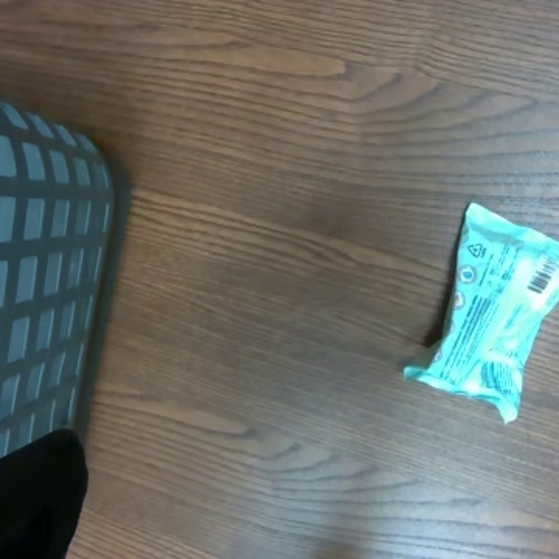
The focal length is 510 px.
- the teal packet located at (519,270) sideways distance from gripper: right: 0.116 meters
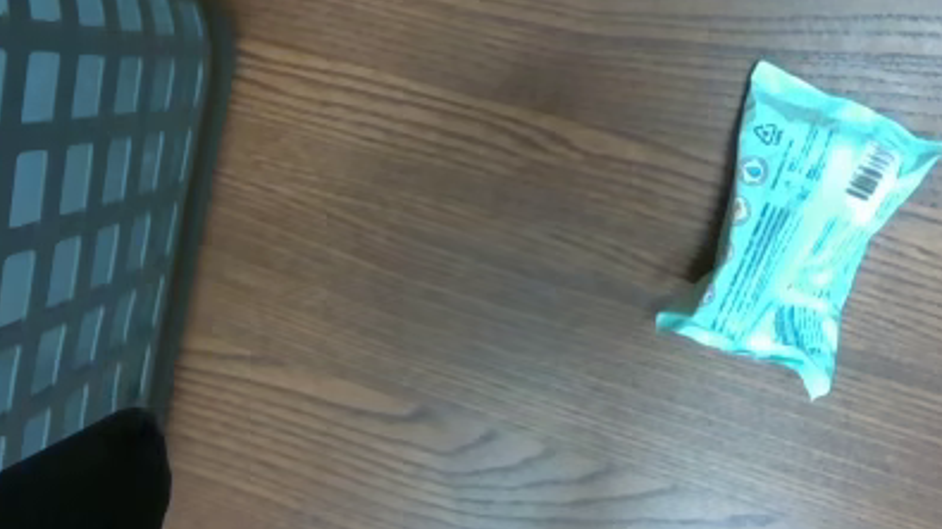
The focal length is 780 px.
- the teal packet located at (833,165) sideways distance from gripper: right: 0.116 meters
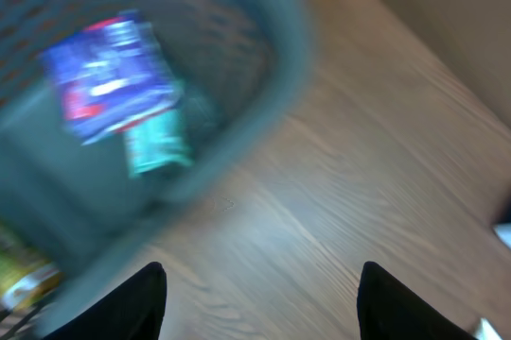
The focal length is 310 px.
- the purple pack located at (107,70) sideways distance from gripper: left: 0.172 meters
